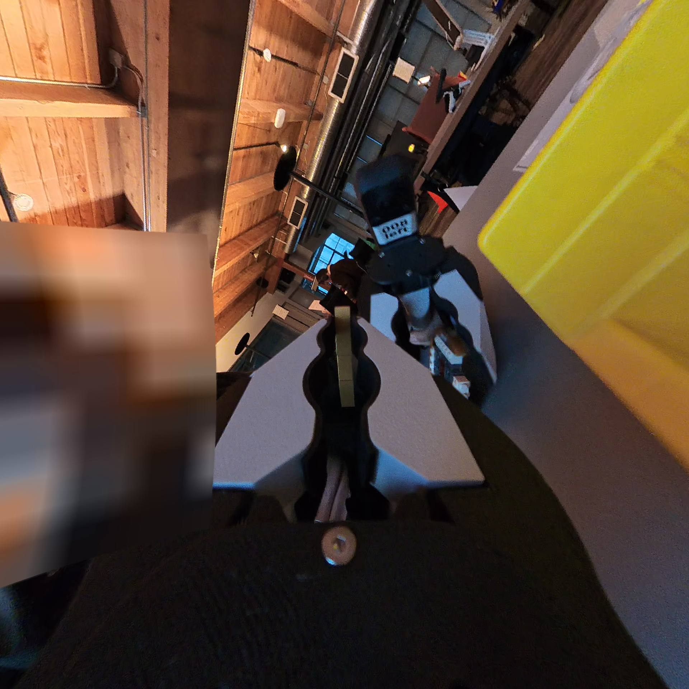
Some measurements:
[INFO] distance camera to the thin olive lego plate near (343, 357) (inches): 5.6
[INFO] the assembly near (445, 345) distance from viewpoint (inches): 9.3
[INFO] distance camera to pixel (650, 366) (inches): 3.2
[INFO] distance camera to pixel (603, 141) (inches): 3.4
